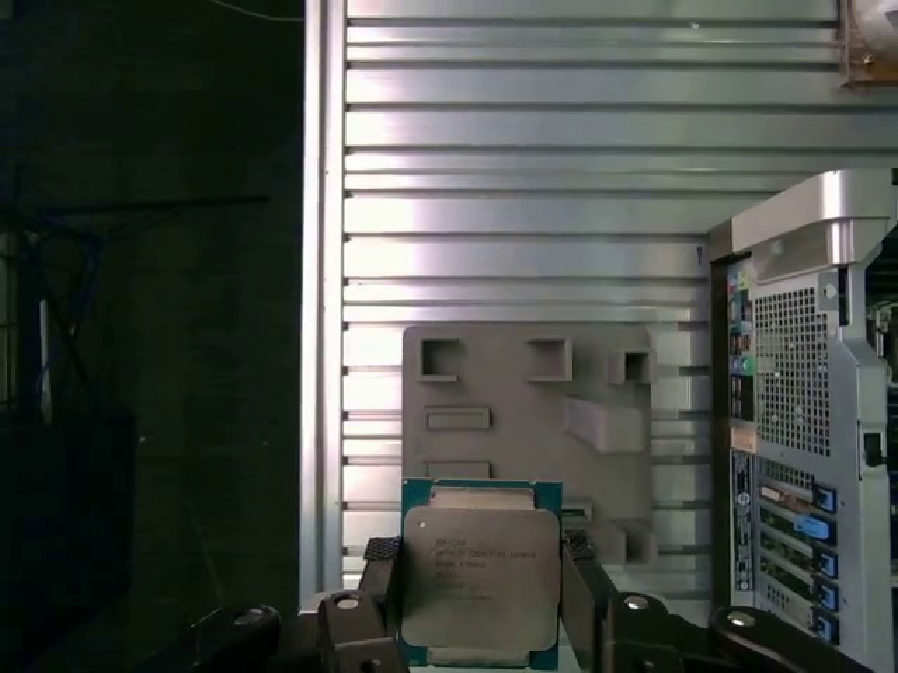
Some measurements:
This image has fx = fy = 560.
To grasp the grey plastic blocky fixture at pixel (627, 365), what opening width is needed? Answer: Maybe 1.6 in.
